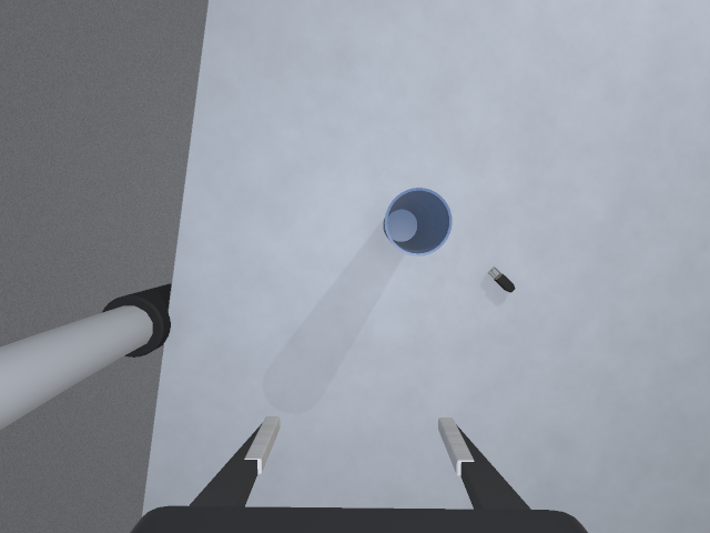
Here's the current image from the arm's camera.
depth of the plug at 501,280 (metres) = 0.442
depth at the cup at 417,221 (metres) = 0.437
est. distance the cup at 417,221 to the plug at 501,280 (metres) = 0.150
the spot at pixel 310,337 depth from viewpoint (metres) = 0.457
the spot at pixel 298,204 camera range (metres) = 0.437
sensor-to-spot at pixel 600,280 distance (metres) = 0.460
